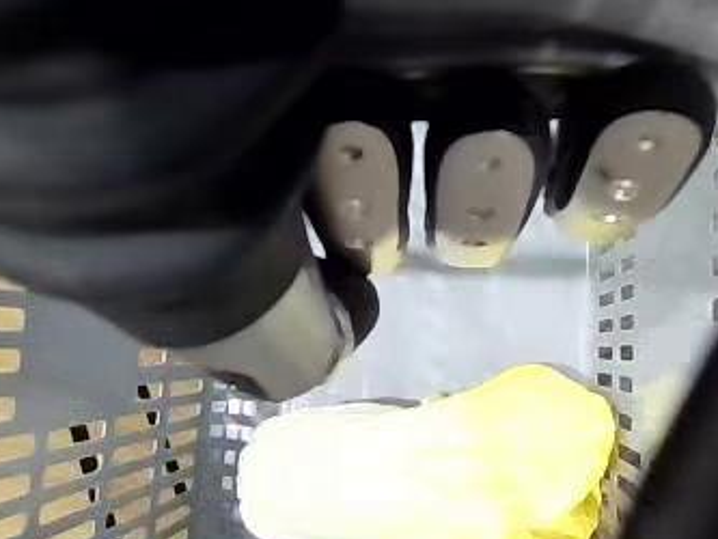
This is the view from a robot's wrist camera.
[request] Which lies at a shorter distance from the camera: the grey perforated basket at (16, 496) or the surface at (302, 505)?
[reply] The grey perforated basket at (16, 496).
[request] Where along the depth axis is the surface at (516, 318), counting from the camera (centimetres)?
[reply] Approx. 36.3 cm.
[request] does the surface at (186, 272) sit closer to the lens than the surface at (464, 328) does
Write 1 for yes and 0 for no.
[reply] 1
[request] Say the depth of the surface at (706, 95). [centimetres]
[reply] Approx. 8.0 cm.
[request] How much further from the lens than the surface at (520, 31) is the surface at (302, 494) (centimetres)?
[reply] Approx. 25.9 cm.
